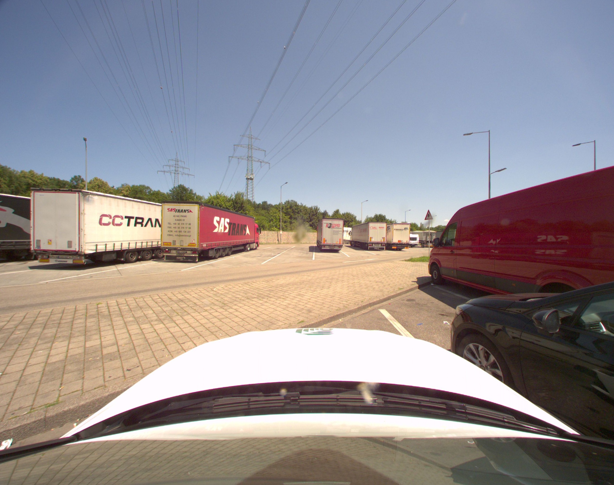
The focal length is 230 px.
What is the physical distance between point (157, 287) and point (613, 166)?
10.5 m

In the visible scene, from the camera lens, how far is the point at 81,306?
15.9 ft

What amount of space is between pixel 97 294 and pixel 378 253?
2567cm

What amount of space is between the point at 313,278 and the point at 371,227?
25.1 m

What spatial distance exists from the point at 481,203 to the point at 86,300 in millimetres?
10413

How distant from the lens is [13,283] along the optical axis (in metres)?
8.74

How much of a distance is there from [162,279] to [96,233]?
20.7 feet

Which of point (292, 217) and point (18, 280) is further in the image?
point (292, 217)

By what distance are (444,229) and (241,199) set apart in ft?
138

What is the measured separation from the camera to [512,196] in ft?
15.8

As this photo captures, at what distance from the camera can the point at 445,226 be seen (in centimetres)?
740

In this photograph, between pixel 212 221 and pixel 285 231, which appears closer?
pixel 212 221

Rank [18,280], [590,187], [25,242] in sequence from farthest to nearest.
1. [25,242]
2. [18,280]
3. [590,187]

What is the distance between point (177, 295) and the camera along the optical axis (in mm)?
5830

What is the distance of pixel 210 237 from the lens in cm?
1665

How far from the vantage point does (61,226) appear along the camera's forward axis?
1146 centimetres

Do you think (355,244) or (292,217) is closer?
(355,244)

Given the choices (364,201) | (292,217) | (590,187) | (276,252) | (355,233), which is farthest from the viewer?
(364,201)

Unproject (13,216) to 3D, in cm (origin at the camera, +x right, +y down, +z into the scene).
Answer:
(-1776, -145, 1370)

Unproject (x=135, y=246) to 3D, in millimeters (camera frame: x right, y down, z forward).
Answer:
(-11348, 350, 14809)

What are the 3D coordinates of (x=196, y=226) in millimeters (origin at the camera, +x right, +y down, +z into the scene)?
(-7427, -963, 14887)

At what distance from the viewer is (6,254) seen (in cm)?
1396

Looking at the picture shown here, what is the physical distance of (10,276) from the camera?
9888 millimetres
